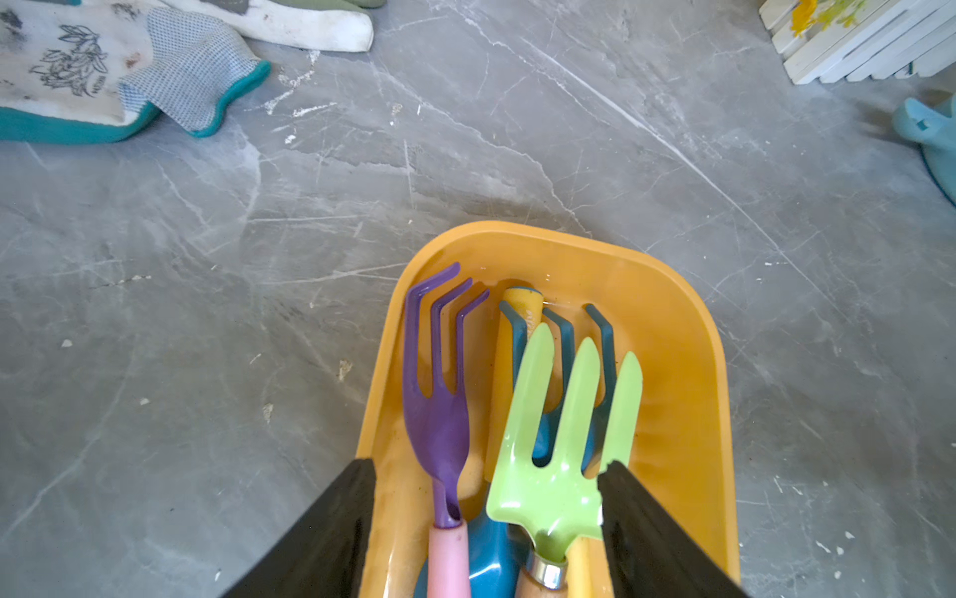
> Exercise: find the lateral displacement from the fingertips to the green rake at (549, 491).
1) right by 34 mm 2) left by 34 mm
1) right by 34 mm
> tcp to the green rake at (549, 491) along the approach axis, how far
1) 25 mm 2) 41 mm
2) 41 mm
